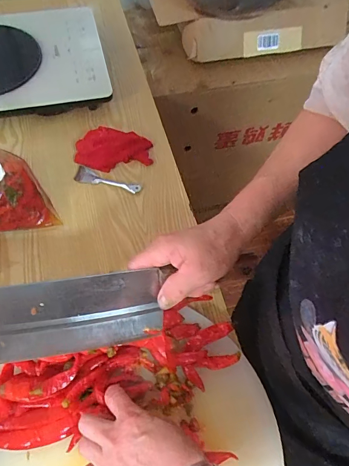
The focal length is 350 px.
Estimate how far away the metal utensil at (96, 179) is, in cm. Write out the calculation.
Edges: (76, 172), (138, 193)
Physical span ≈ 11.5 cm
Span in the image = sqrt((138 - 76)^2 + (193 - 172)^2) = 65 px
Distance = focal length * physical span / span in the image = 350 * 11.5 / 65 = 61.9 cm
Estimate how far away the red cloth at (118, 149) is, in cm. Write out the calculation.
Edges: (75, 146), (153, 161)
Physical span ≈ 14.6 cm
Span in the image = sqrt((153 - 75)^2 + (161 - 146)^2) = 79 px
Distance = focal length * physical span / span in the image = 350 * 14.6 / 79 = 64.7 cm
